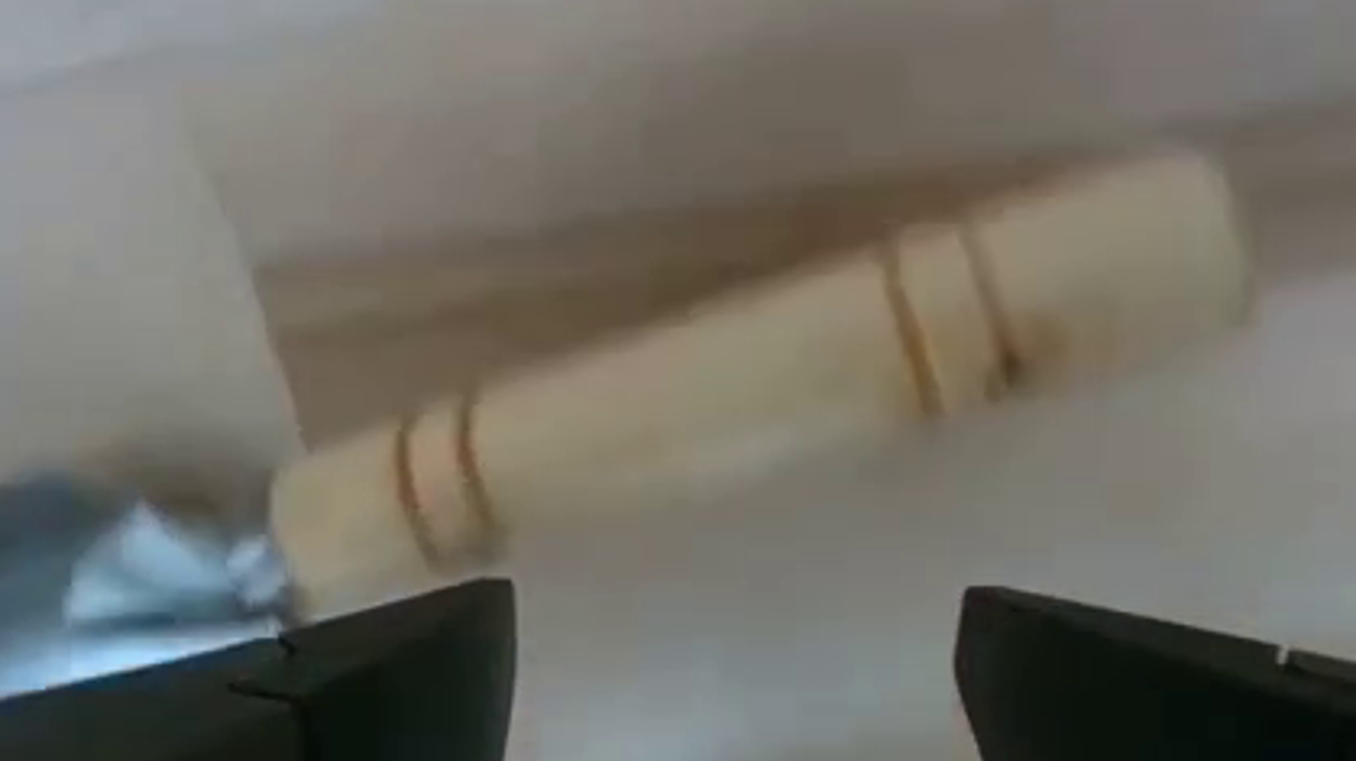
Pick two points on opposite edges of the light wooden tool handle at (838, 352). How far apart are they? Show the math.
True size ≈ 9.9 cm
Endpoints: (273, 531), (1232, 228)
Size in pixels = √((1232 - 273)² + (531 - 228)²) = 1006 px
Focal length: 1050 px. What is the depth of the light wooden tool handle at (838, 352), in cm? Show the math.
Depth = focal length · true size / size in pixels = 1050 · 9.9 / 1006 = 10.3 cm
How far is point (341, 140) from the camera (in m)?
0.108
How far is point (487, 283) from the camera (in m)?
0.115
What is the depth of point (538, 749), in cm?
14.6
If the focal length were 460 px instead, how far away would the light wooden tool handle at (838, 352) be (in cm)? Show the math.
Depth = focal length · true size / size in pixels = 460 · 9.9 / 1006 = 4.5 cm
